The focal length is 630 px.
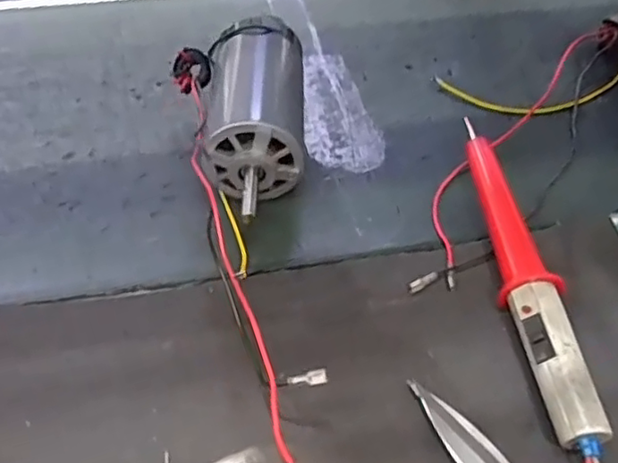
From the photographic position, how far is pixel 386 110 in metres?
0.621

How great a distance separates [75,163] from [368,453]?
349 millimetres

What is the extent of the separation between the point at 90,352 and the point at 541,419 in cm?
29.6

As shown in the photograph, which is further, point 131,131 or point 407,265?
point 131,131

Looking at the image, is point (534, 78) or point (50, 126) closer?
point (50, 126)

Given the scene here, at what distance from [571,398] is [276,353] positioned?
18.3cm

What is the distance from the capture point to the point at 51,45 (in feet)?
2.107

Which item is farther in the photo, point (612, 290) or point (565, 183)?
point (565, 183)

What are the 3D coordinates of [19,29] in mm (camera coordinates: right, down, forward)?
(-308, -214, 654)

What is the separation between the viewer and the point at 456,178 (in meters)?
0.544

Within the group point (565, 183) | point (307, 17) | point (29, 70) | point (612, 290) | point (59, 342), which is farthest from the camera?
point (307, 17)

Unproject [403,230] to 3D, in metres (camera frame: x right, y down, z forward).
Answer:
(0.076, -0.001, 0.514)

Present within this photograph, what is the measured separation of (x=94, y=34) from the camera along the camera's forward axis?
2.168ft

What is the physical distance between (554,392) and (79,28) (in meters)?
0.575

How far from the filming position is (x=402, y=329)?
17.49 inches

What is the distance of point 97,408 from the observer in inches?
15.44

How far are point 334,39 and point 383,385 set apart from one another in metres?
0.418

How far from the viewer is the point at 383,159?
57.1 cm

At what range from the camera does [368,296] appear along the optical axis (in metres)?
0.463

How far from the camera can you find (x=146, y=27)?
2.196 feet

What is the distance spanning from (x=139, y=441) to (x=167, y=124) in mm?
305

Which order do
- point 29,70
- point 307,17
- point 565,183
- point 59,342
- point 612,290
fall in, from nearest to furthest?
point 59,342, point 612,290, point 565,183, point 29,70, point 307,17

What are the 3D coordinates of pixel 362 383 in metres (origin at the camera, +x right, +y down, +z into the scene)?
(0.035, 0.099, 0.412)
